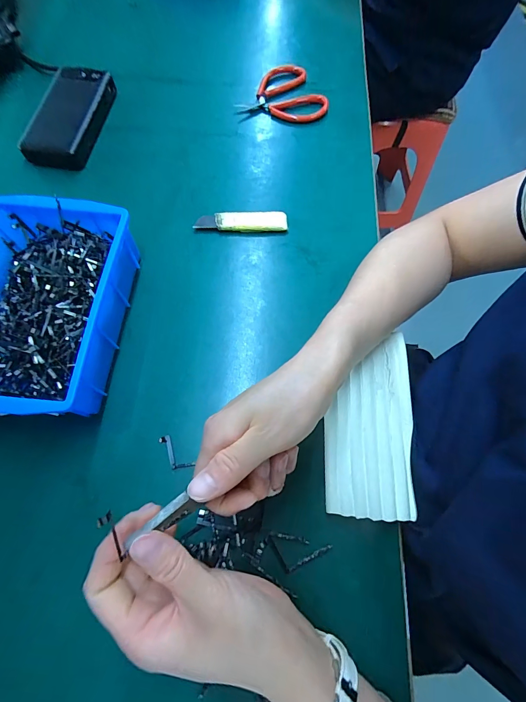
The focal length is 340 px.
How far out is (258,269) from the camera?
0.373 m

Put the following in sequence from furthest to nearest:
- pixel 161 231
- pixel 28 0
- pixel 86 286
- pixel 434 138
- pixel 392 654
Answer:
1. pixel 434 138
2. pixel 28 0
3. pixel 161 231
4. pixel 86 286
5. pixel 392 654

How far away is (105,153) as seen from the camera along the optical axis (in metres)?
0.434

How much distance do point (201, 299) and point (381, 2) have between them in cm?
81.0

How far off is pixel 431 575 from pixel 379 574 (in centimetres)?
4.0

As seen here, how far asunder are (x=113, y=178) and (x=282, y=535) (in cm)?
44.1

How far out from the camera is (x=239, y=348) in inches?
13.40

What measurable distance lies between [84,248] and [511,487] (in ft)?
1.257

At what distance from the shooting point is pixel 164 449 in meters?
0.303

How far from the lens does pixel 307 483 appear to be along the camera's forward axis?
0.298 meters

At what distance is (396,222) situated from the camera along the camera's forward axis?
118.4 centimetres

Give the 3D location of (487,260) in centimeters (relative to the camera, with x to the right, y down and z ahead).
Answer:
(21.2, -8.5, 31.6)

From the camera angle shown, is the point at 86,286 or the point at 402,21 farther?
the point at 402,21

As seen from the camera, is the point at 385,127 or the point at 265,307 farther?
the point at 385,127

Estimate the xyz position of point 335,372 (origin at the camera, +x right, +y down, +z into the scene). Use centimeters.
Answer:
(5.0, 1.5, 23.1)

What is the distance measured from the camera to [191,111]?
1.569 feet

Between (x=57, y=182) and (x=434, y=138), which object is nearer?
(x=57, y=182)

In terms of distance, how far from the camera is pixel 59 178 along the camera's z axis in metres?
0.418

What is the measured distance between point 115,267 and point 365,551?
1.095 feet

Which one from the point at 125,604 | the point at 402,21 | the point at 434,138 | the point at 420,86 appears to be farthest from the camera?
the point at 434,138

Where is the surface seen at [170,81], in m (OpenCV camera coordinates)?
(-0.137, -0.400, 0.498)

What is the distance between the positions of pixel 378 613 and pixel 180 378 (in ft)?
0.846

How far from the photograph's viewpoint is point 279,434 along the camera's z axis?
0.206m
